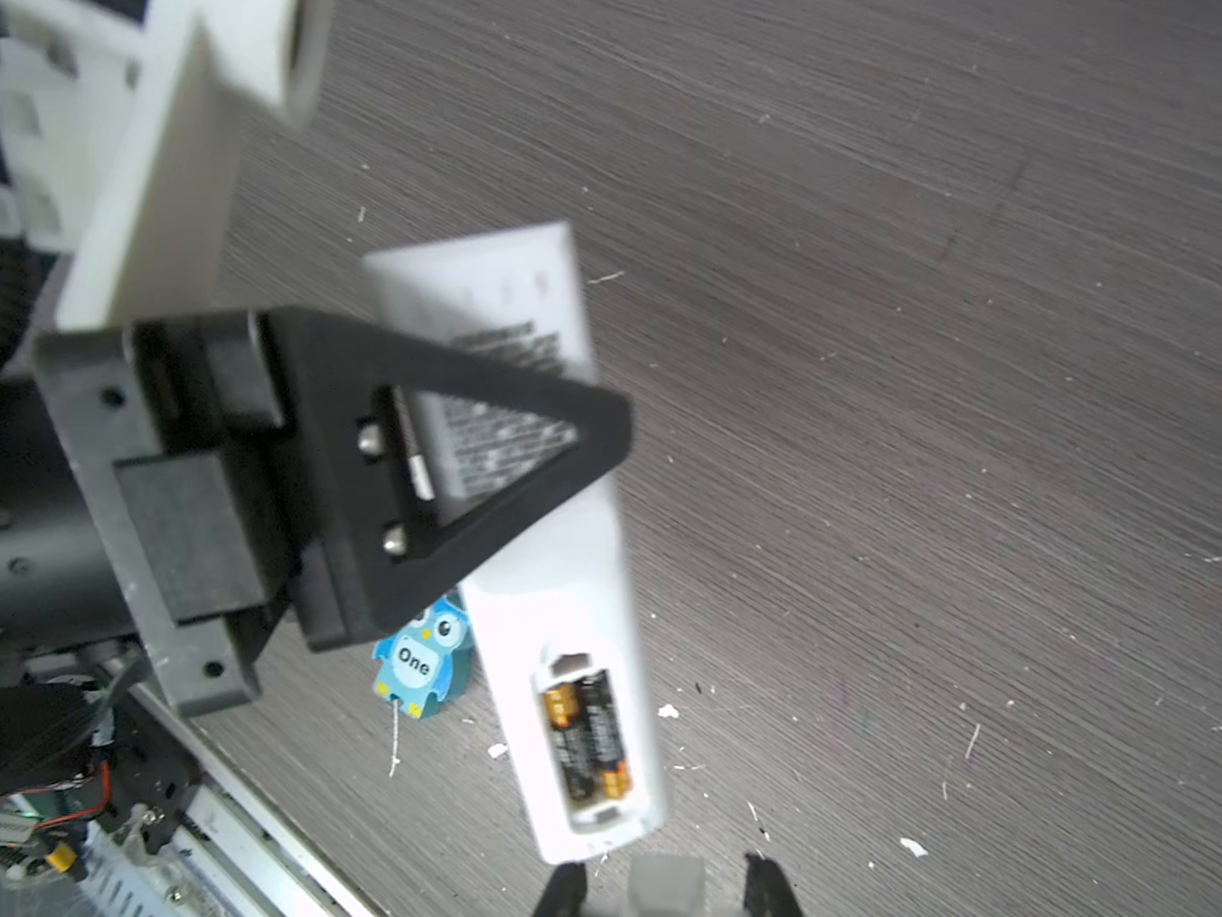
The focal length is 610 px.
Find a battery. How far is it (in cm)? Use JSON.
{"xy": [592, 687], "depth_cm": 18.2}
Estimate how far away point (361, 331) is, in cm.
12.2
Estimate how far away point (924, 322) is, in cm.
32.1
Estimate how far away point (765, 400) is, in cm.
33.7
